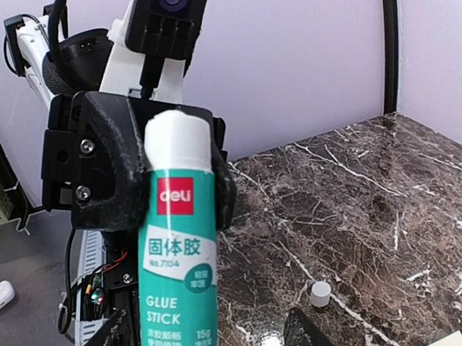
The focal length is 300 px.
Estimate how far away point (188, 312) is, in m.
0.07
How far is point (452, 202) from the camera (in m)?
0.39
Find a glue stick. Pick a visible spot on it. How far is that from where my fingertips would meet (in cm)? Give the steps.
Where the fingertips would meet: pixel (208, 323), depth ≈ 9.4 cm
Glue stick: pixel (178, 312), depth ≈ 7.1 cm
Forward = object depth − fingertip depth = 7.1 − 9.4 = -2.3 cm
Right of the fingertips ≈ -0.8 cm
Down from the fingertips ≈ -1.6 cm
Distance = √(forward² + right² + down²) = √((-2.3)² + (-0.8)² + (-1.6)²) = 2.9 cm
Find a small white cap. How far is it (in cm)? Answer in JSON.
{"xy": [320, 297], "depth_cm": 30.6}
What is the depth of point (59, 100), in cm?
13.9
